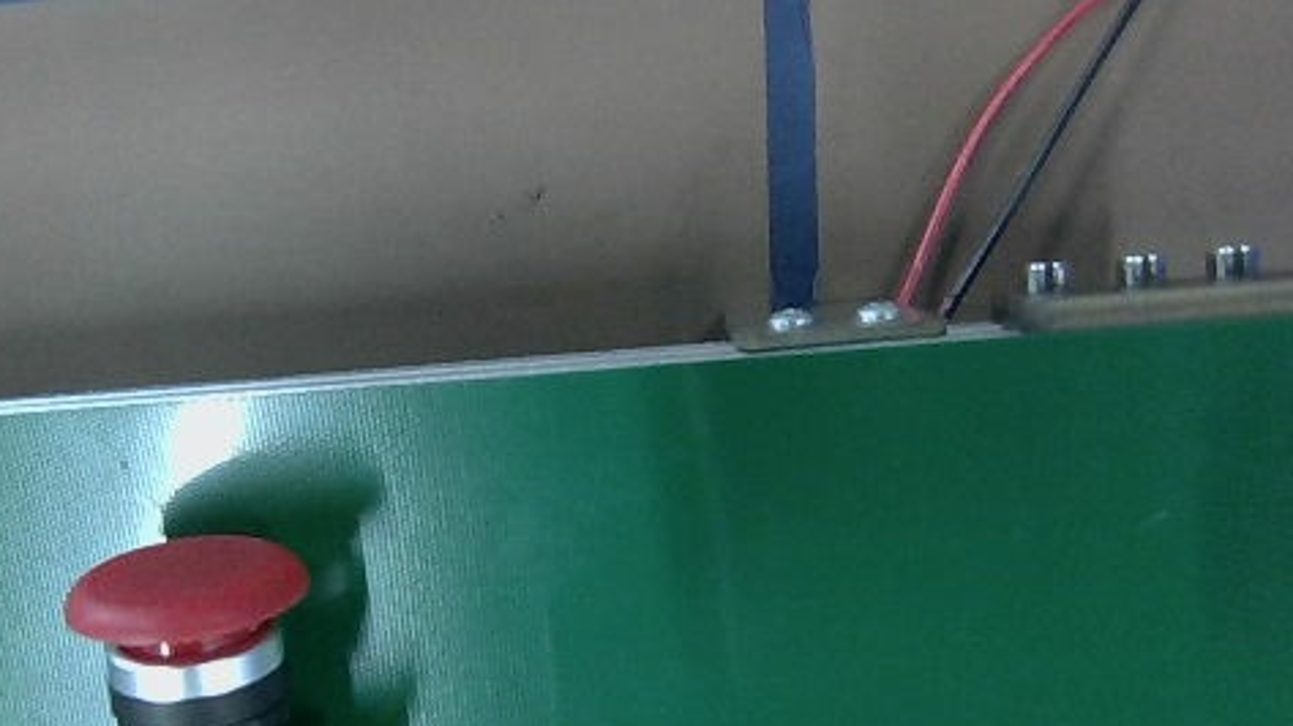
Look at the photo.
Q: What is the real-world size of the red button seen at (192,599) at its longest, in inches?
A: roughly 1.6 inches
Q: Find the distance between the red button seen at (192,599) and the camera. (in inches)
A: roughly 8.2 inches
